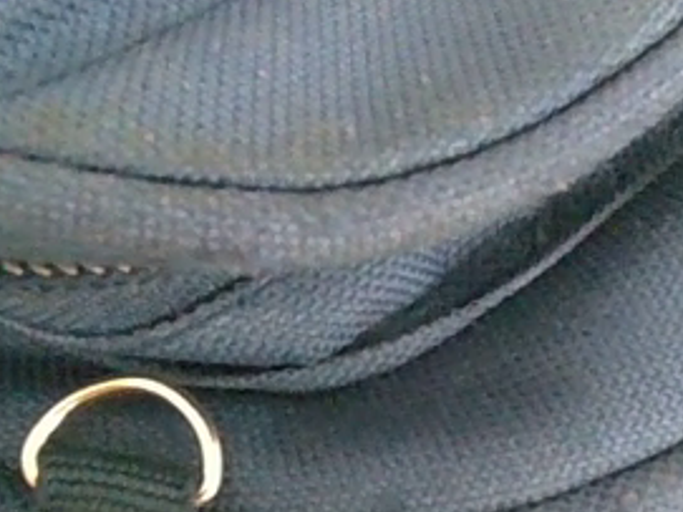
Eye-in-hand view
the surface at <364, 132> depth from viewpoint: 7.1 cm
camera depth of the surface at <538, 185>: 7.3 cm
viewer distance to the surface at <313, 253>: 6.9 cm
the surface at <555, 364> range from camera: 7.8 cm
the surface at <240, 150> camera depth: 7.0 cm
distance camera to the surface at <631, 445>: 7.4 cm
